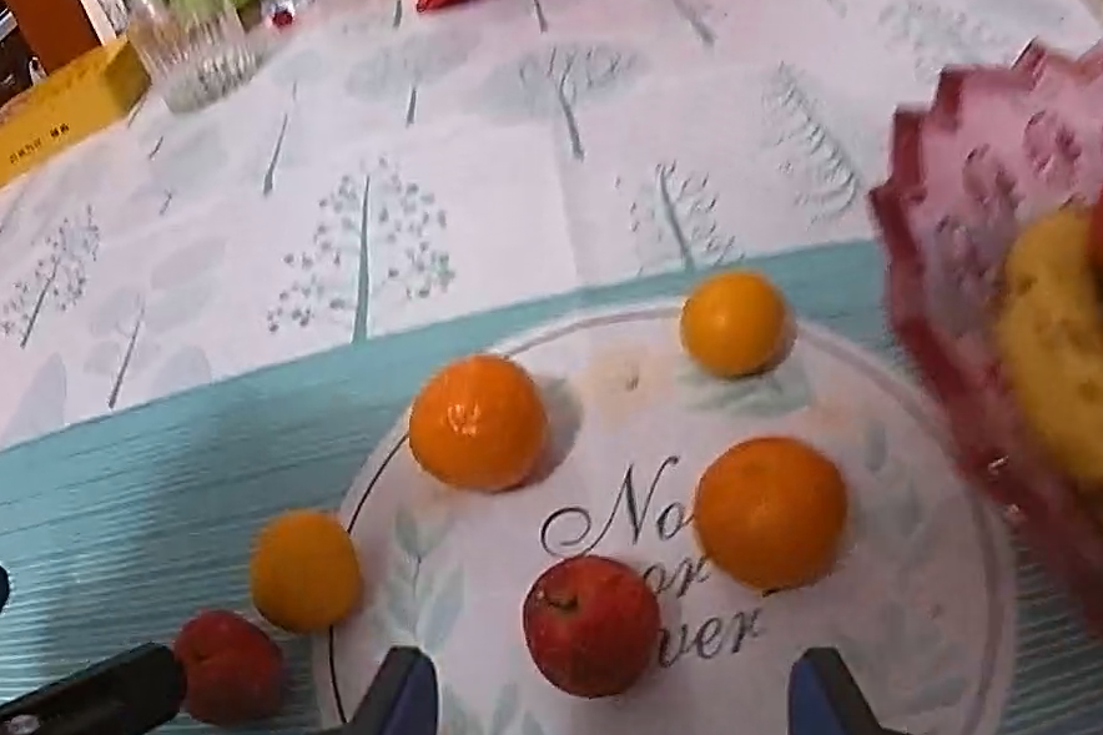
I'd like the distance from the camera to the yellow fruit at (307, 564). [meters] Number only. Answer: 0.19
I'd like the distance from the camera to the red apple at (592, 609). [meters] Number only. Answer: 0.18
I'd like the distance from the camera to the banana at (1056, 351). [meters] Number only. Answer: 0.16
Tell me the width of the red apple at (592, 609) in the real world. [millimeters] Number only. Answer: 33
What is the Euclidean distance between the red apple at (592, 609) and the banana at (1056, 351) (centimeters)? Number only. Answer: 13
